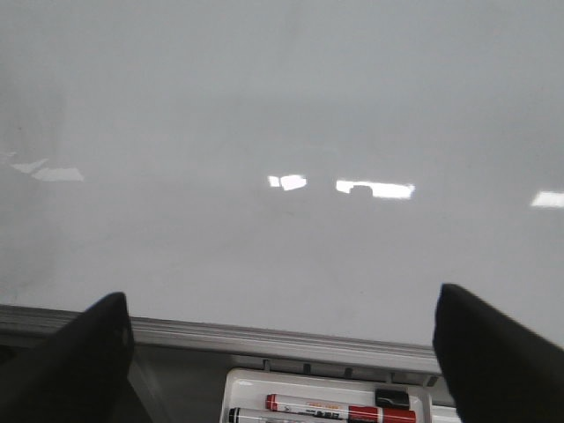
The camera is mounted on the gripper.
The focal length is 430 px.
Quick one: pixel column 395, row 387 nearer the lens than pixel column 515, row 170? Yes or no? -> no
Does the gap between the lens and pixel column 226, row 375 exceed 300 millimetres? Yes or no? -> yes
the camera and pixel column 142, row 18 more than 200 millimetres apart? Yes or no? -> yes
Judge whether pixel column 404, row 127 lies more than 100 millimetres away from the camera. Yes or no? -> yes
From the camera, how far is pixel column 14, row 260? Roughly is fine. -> about 323 millimetres
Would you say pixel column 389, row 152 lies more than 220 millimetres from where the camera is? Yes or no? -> yes
